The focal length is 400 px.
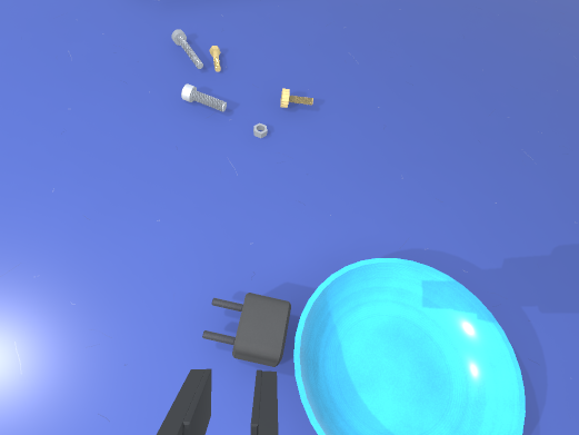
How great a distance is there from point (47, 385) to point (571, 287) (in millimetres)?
327

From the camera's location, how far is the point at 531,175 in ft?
1.095

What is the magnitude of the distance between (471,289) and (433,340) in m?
0.051

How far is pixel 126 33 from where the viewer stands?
35.1cm

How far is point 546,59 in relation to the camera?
1.404 feet

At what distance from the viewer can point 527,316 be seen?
0.863ft

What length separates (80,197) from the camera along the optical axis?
0.843ft

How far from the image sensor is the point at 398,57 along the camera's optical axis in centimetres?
39.2

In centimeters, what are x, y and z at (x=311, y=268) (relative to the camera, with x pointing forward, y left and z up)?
(25.6, -1.4, -3.3)

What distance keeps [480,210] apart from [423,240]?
57 millimetres

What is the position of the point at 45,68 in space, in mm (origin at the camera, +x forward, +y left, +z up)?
(314, 193, 117)

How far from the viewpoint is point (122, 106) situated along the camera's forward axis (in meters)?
0.305

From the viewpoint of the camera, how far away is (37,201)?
0.821 feet
